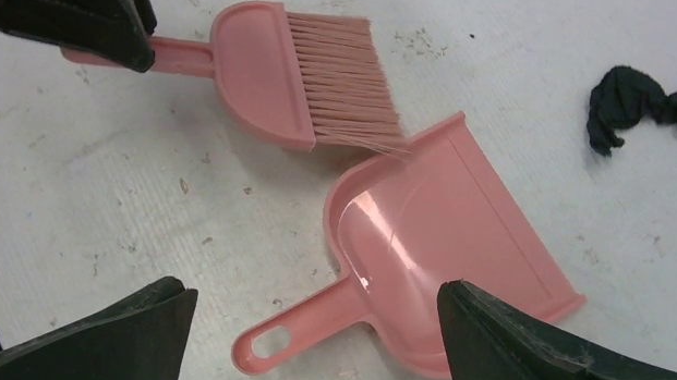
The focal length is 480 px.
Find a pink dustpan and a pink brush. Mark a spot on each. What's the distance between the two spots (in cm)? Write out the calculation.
Pink dustpan: pixel (426, 225), depth ≈ 31.3 cm
Pink brush: pixel (292, 64), depth ≈ 29.1 cm
Offset across the image ≈ 13.2 cm
Depth offset = 31.3 - 29.1 = 2.2 cm
Total distance = sqrt(offset across the image^2 + depth offset^2) = sqrt(13.2^2 + 2.2^2) = 13.4 cm
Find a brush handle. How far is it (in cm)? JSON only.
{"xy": [182, 54], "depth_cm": 26.7}
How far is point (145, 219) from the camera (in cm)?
32.3
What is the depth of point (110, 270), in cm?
31.8
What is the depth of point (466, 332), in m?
0.12
